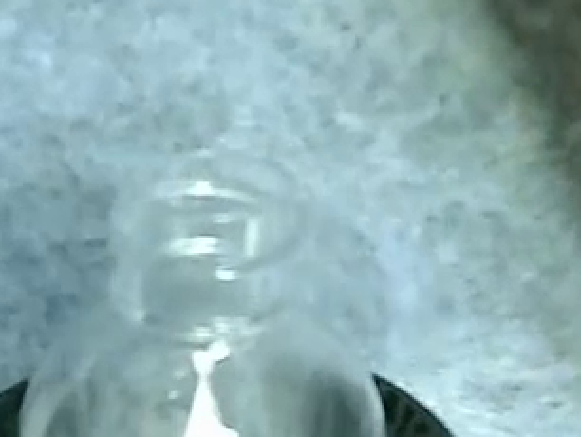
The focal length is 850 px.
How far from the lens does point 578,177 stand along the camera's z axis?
105 millimetres

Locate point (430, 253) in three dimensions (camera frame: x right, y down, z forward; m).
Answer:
(0.017, 0.004, 0.108)

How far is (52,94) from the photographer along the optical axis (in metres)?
0.099

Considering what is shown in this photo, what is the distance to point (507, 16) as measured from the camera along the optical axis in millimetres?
97

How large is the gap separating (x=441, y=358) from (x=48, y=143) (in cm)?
5.8

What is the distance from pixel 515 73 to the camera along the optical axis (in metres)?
0.099

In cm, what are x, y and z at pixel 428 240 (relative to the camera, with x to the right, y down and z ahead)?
(1.7, 0.3, 10.8)

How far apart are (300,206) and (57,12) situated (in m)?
0.036

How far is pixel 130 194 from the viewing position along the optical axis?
0.342ft

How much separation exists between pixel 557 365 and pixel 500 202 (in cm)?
2.6

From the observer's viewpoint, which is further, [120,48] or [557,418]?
[557,418]

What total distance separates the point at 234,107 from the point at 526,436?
0.203 ft

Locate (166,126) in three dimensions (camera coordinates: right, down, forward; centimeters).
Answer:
(-1.5, -1.1, 10.1)

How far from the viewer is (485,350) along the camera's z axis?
11.5 cm

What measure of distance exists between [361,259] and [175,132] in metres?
0.028

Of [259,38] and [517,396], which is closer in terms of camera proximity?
[259,38]

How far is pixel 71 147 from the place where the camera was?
0.102 m

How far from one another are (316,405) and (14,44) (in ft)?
0.185

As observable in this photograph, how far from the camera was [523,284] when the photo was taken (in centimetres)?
11.0

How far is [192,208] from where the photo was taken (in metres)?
0.102
